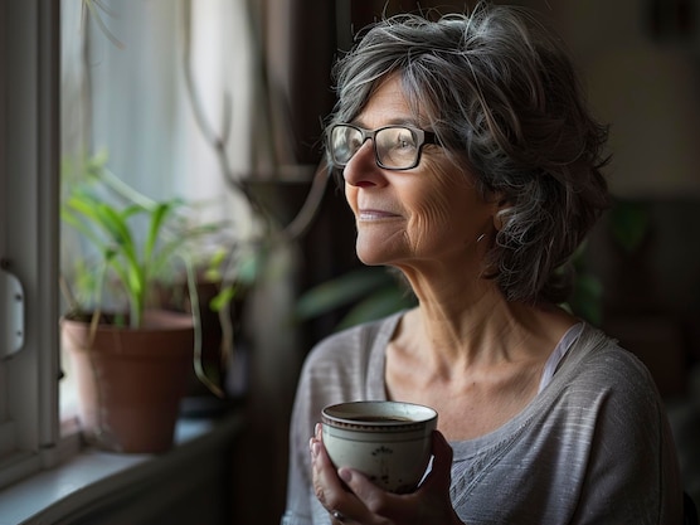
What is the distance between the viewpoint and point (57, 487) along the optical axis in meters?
1.31

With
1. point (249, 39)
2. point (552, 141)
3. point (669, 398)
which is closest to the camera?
point (552, 141)

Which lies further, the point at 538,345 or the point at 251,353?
the point at 251,353

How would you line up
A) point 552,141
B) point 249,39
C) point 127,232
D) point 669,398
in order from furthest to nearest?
point 669,398, point 249,39, point 127,232, point 552,141

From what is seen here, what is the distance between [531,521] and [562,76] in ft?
1.93

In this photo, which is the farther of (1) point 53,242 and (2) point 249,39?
(2) point 249,39

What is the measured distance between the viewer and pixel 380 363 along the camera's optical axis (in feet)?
4.60

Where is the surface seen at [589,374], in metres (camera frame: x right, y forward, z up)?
(0.32, 1.21, -0.15)

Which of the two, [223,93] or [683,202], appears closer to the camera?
[223,93]

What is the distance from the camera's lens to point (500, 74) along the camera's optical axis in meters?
1.17

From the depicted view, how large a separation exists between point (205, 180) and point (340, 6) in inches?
19.8

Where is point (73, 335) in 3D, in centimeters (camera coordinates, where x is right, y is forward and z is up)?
(-45, 148, -12)

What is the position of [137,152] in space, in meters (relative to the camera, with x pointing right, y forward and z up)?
(-0.47, 2.03, 0.24)

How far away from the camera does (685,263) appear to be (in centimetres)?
315

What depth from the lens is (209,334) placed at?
1.85 meters

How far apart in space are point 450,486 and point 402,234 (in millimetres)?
325

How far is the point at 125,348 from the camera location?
149 cm

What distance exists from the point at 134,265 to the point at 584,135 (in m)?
0.76

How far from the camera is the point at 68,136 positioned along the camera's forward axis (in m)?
1.69

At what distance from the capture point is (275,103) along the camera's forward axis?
204 centimetres

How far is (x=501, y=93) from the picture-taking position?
3.79 ft

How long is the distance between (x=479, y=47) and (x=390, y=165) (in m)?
0.19

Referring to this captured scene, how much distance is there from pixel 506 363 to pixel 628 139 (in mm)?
1219
